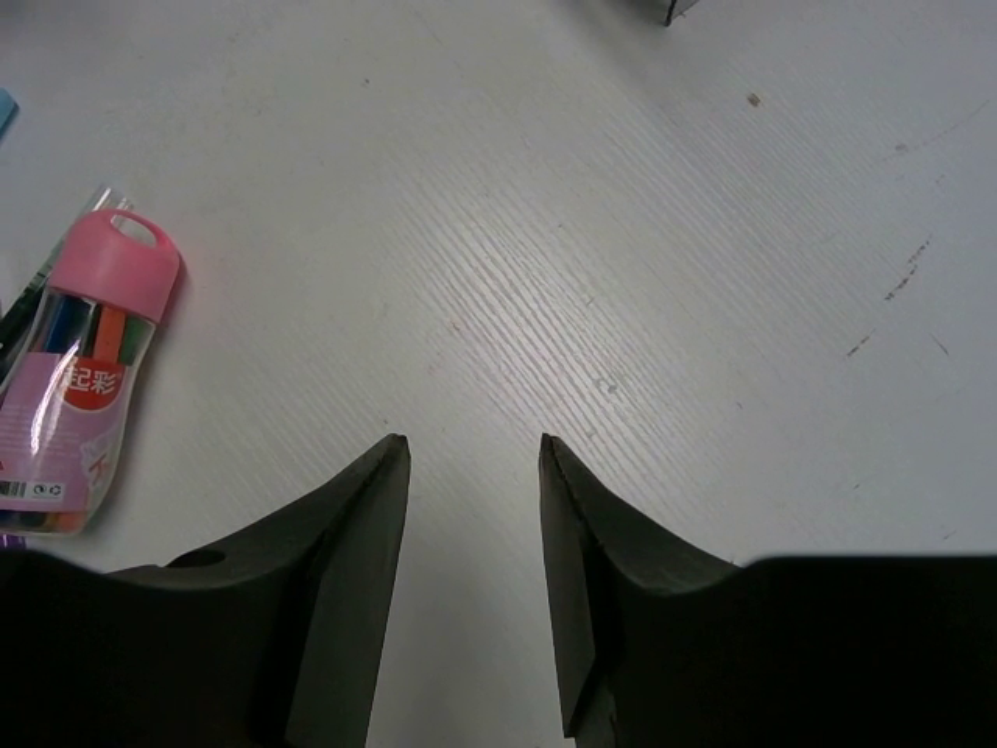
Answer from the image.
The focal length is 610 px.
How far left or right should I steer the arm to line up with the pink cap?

Left: 15.4 cm

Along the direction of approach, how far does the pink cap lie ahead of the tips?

10.9 cm

